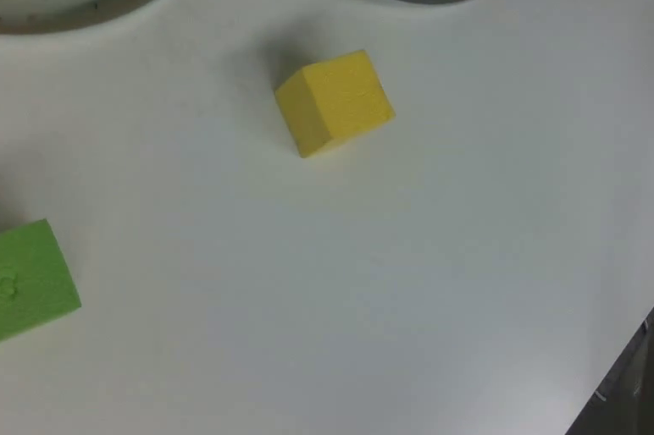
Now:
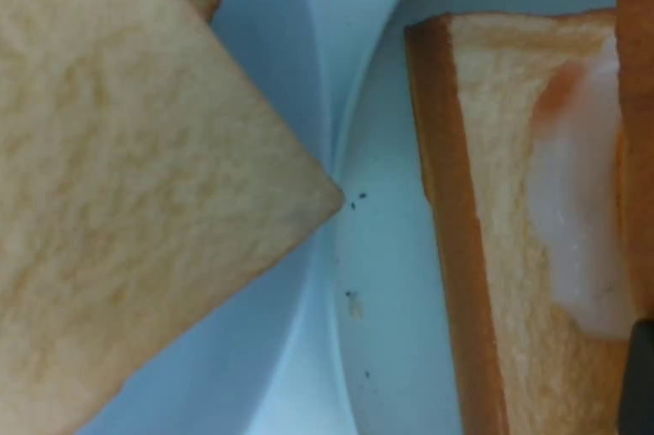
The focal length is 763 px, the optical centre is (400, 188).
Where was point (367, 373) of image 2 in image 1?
out of view
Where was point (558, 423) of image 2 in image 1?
out of view
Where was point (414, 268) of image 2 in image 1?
out of view
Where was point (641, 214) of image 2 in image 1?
out of view
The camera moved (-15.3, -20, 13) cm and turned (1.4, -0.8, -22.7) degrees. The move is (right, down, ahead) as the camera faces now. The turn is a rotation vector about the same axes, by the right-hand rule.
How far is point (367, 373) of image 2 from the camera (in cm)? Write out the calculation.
Match in image 1: out of view, so can't triangulate
Depth ≈ 15.3 cm
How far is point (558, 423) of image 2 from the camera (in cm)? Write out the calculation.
Match in image 1: out of view, so can't triangulate
Depth ≈ 16.1 cm
